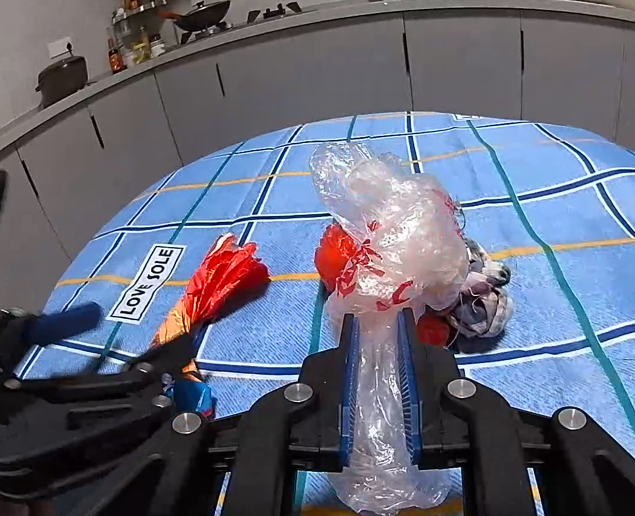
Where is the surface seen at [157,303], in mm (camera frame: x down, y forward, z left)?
(36, 263, 125)

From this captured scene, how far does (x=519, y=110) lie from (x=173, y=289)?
4.361ft

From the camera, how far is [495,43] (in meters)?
0.994

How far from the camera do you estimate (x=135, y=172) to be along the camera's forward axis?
5.074 ft

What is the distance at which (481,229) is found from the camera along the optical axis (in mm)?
247

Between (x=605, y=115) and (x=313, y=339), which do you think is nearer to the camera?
(x=313, y=339)

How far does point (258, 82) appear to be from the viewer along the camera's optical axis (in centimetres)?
140.3

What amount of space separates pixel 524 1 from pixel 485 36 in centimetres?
20.0

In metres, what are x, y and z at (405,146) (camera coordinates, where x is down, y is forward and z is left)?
(-0.124, 0.382, -0.096)

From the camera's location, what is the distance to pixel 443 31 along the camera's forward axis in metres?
1.037

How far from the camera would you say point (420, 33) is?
3.512 feet

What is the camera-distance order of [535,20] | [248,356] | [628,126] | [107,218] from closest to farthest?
[248,356] → [535,20] → [628,126] → [107,218]

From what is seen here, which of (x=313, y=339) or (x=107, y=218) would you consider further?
(x=107, y=218)

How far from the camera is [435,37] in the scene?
1062 millimetres

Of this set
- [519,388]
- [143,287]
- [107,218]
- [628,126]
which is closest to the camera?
[519,388]

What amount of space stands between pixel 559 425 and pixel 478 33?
1334 mm

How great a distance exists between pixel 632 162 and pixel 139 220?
1.676ft

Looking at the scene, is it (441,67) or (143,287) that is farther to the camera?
(441,67)

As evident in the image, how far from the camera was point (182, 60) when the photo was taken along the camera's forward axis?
1438mm

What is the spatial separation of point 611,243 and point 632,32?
1308 millimetres

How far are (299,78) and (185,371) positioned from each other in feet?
4.568

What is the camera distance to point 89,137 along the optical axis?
1.262m

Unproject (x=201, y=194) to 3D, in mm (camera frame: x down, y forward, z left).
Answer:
(-68, 388, 131)
